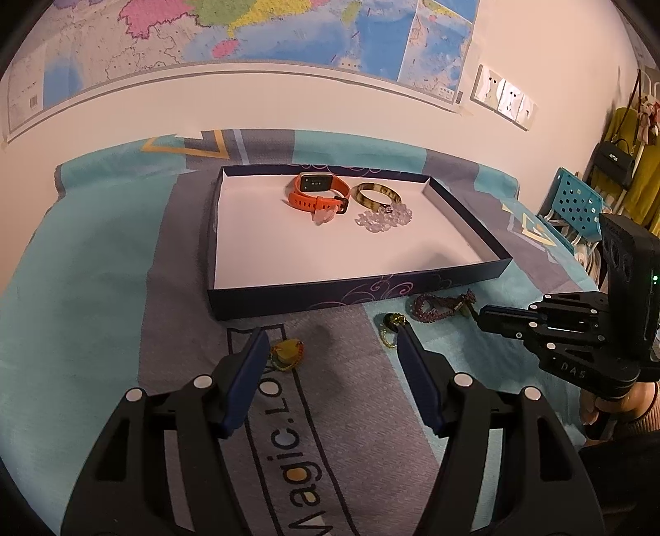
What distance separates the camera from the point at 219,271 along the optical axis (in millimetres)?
186

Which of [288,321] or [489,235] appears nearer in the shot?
[288,321]

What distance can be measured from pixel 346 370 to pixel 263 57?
15.57 inches

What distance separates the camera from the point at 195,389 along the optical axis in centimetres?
6.6

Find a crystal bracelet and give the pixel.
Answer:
(384, 217)

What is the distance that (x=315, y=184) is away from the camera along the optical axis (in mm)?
295

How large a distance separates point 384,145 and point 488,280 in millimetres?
291

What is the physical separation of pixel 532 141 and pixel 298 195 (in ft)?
2.325

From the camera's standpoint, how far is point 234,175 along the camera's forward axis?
26.8cm

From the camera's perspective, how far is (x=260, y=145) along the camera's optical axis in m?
0.341

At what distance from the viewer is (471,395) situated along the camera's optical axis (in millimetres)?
64

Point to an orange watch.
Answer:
(318, 192)

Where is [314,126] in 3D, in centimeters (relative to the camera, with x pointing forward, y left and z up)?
(36.5, 2.8, 22.6)

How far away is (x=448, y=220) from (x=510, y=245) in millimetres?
117

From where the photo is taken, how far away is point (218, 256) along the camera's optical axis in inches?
7.83

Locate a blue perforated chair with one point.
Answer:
(578,204)

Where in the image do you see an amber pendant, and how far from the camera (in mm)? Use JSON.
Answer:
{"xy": [287, 353], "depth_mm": 144}

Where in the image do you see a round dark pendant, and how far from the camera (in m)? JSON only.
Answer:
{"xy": [390, 322], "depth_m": 0.175}

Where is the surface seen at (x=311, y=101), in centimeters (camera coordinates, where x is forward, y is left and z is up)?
(33.3, 3.2, 25.6)

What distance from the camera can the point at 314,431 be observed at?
0.120 meters

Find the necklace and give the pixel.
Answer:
(437,307)

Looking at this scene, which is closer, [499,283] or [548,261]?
[499,283]

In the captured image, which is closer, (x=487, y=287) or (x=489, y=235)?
(x=487, y=287)
